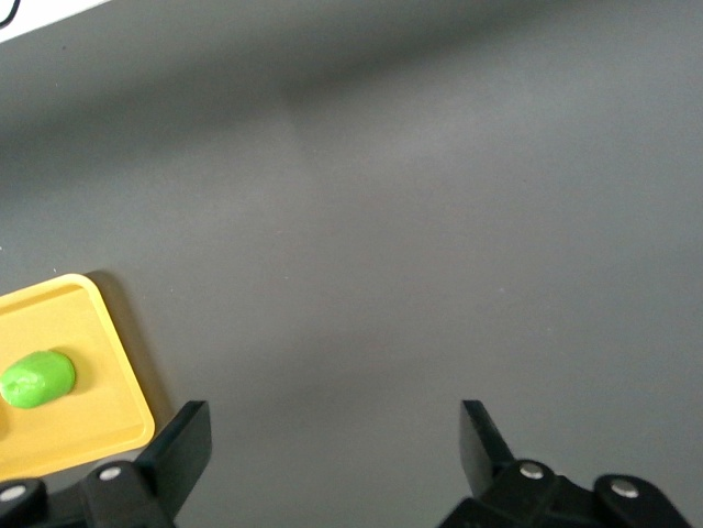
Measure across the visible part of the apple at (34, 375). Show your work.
Real size ≈ 7.3 cm
Endpoints: (26, 355), (46, 403)
Apparent size = √((46 - 26)² + (403 - 355)²) = 52 px
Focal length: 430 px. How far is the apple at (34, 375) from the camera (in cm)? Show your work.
Distance = focal length · real size / apparent size = 430 · 7.3 / 52 = 60.4 cm
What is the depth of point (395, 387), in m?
0.607
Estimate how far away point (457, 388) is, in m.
0.602
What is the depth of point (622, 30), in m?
0.519
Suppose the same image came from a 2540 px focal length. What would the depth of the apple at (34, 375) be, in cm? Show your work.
Distance = focal length · real size / apparent size = 2540 · 7.3 / 52 = 356.6 cm
